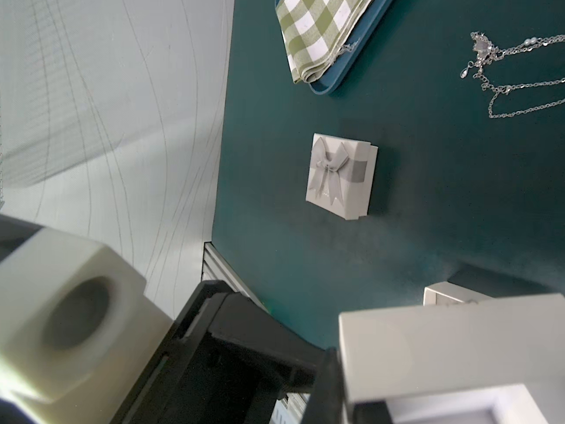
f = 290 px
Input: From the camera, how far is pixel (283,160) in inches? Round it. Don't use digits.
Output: eighteen inches
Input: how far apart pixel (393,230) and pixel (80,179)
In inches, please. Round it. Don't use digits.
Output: twenty-four inches
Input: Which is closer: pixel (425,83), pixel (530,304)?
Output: pixel (530,304)
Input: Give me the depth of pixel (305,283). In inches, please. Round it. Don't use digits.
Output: sixteen inches
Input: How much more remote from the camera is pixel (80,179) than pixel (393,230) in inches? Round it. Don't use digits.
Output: fourteen inches
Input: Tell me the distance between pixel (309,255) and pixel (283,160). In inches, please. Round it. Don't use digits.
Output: six inches
